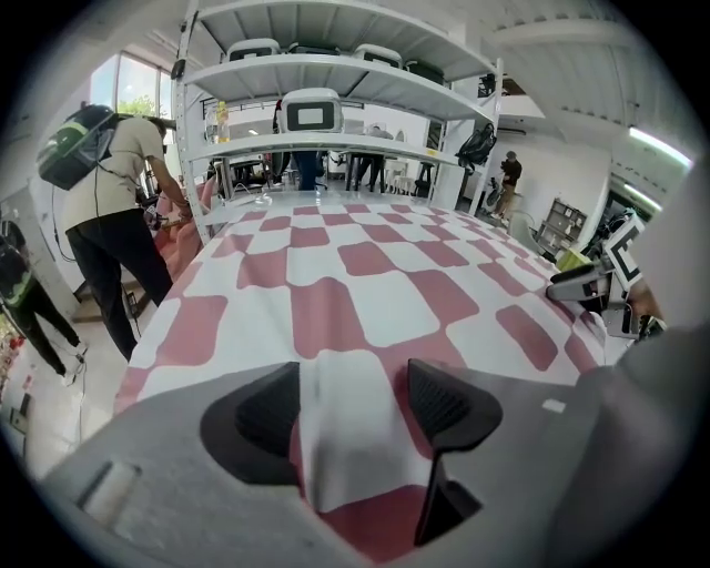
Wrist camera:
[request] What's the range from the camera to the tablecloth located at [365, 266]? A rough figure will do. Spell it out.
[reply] Twenty-two centimetres.
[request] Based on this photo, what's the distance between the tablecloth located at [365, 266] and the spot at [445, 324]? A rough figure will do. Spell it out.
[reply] Twelve centimetres.
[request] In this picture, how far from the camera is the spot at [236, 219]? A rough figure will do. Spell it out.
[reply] Thirty-seven centimetres.
